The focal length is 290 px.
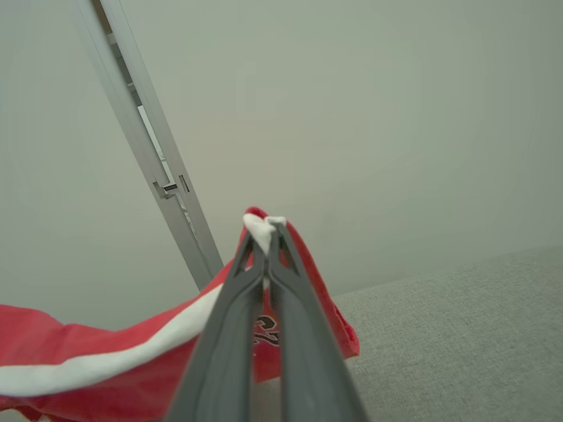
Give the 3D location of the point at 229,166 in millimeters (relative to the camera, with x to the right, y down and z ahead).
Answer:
(-95, -83, 533)

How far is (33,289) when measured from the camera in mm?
615

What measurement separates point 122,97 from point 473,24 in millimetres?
588

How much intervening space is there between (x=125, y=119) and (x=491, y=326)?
579 millimetres

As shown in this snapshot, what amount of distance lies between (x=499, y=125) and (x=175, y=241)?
639mm

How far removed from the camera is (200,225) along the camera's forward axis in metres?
0.58

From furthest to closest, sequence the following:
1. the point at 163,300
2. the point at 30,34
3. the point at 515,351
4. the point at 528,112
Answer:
the point at 163,300 → the point at 528,112 → the point at 30,34 → the point at 515,351

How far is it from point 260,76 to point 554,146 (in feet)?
1.78

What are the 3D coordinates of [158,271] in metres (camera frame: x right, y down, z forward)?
(-0.266, 0.133, 0.612)

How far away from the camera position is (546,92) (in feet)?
1.67

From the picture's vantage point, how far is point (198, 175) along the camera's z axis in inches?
21.17

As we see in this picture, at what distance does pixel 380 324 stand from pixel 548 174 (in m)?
0.52

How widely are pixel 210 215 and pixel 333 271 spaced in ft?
0.93

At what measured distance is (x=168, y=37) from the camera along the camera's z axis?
0.45m

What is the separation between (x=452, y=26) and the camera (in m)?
0.47

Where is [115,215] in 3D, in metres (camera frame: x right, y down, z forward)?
(-0.334, 0.009, 0.559)

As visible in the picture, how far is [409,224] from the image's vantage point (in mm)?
593

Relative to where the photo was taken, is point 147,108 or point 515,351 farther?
point 147,108

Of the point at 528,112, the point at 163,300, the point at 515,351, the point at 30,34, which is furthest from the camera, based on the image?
the point at 163,300

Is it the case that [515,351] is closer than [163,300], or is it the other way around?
[515,351]

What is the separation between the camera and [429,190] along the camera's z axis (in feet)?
1.86

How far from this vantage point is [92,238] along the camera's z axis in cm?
57.5

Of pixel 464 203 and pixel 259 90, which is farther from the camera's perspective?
pixel 464 203
